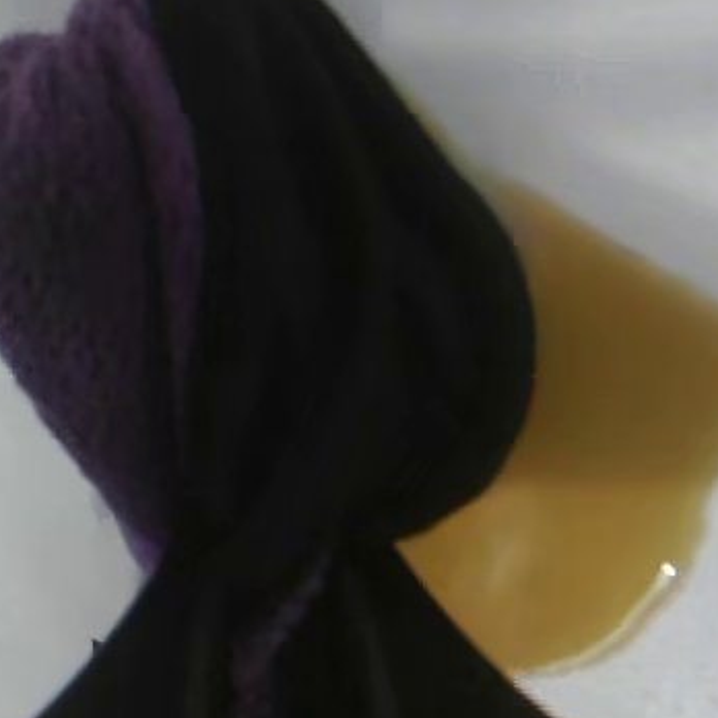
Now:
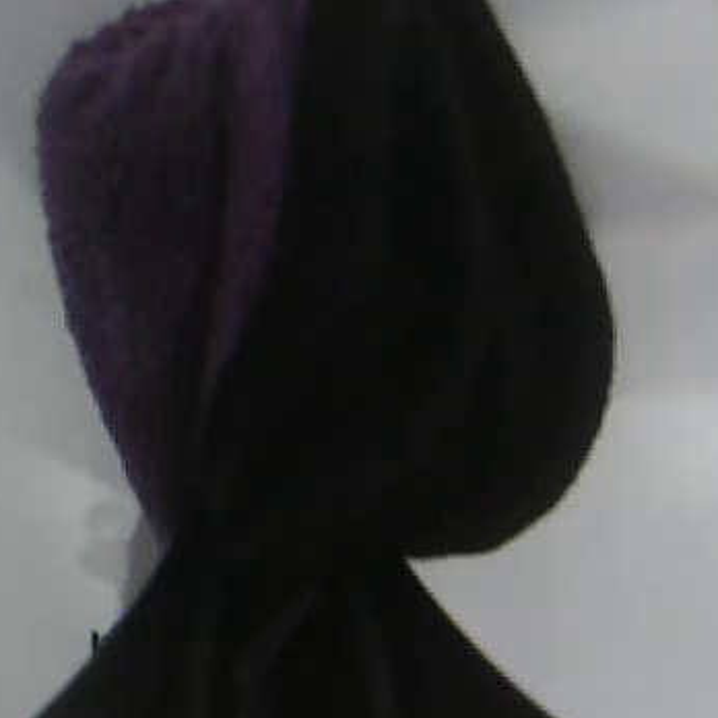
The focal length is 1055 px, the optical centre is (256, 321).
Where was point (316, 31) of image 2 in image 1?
moved
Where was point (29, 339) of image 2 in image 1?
hidden
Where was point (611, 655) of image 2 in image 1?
out of view
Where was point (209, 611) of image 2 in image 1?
on the gripper
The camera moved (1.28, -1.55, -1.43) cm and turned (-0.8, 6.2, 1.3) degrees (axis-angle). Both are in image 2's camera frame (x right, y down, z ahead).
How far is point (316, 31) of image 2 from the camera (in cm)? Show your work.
Match in image 1: it moved, so can't triangulate
Depth ≈ 10.5 cm
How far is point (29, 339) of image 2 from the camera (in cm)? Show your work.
Match in image 1: hidden, so can't triangulate
Depth ≈ 14.8 cm
